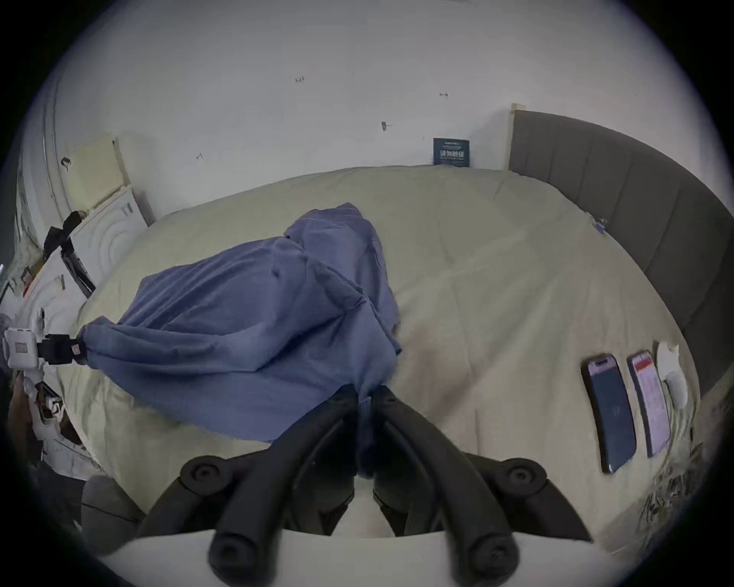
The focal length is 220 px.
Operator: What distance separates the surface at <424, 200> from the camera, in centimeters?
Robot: 48.2cm
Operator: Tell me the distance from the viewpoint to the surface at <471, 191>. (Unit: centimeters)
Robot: 51.2cm
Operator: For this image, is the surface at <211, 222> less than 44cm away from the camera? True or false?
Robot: False
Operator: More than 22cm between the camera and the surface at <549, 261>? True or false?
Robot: True
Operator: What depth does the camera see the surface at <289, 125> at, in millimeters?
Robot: 748mm
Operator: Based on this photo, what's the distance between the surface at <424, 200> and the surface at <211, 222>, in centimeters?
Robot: 68.4cm
